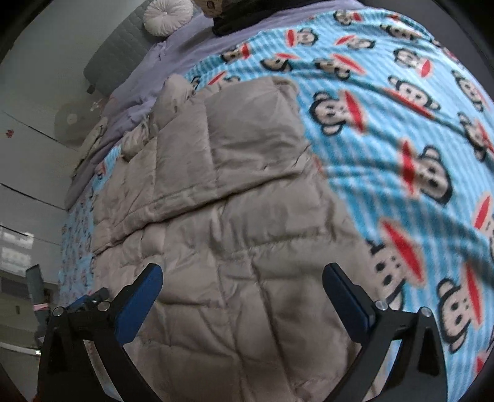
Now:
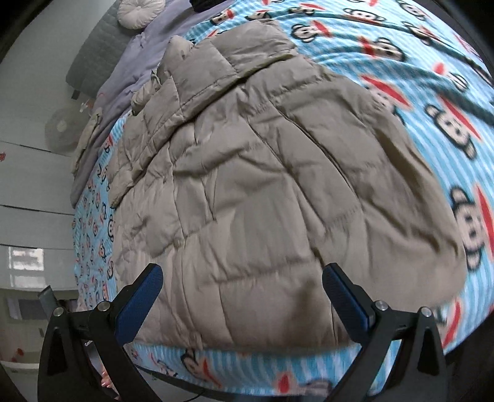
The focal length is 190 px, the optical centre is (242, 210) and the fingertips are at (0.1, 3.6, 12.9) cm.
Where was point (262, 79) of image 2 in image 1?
[245, 210]
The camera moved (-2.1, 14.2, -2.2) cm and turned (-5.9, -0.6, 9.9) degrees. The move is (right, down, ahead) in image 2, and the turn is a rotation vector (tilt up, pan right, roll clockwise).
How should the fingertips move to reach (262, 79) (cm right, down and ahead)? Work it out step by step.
Match in image 1: (245, 210)
Lens distortion: too large to triangulate
Estimated depth ~ 19.2 cm
Right of the camera ~ 2.5 cm
Down from the camera ~ -16.1 cm
From the fingertips = (right, down, depth) - fingertips = (2.5, -16.1, 19.2) - (0.1, 3.6, 12.9) = (2.4, -19.7, 6.3) cm
Would closing now pinch that exact spot? no
